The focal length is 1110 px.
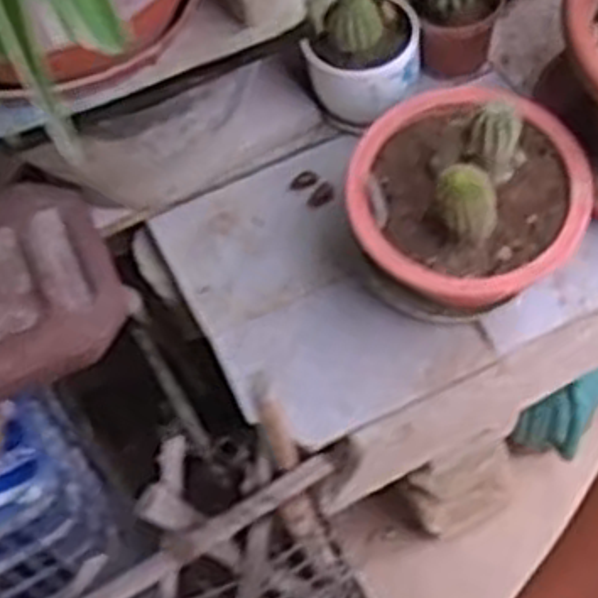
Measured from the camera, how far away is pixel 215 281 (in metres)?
1.041

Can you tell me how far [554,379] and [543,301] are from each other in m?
0.100

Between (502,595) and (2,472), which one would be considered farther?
(502,595)

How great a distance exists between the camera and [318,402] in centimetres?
97.1

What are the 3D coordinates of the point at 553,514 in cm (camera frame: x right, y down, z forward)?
(30.3, 25.7, 131.3)

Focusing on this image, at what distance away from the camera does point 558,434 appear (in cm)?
130.6

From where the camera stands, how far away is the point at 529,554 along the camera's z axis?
4.271ft

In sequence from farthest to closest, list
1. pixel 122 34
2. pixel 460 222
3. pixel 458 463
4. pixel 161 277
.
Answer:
pixel 458 463 → pixel 161 277 → pixel 460 222 → pixel 122 34

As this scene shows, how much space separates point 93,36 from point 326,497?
0.575 metres

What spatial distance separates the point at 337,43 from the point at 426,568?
24.62 inches

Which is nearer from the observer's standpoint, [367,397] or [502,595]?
[367,397]

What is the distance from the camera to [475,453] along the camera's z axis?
1.192m

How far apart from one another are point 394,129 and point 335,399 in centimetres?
24.0

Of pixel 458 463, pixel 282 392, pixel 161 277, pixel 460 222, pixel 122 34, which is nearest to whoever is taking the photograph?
pixel 122 34

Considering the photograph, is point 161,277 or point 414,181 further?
point 161,277

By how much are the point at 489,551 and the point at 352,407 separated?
427 mm

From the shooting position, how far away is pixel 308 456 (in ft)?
3.183

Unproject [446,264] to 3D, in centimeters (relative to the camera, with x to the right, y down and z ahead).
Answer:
(12.2, -2.9, 90.5)

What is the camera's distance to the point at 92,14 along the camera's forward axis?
0.581 m

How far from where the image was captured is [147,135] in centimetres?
93.5

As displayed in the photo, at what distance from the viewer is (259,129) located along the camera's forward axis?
1098 millimetres

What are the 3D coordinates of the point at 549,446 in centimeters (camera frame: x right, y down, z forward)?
(30.0, 17.7, 131.4)

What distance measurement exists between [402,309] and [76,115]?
1.067 ft
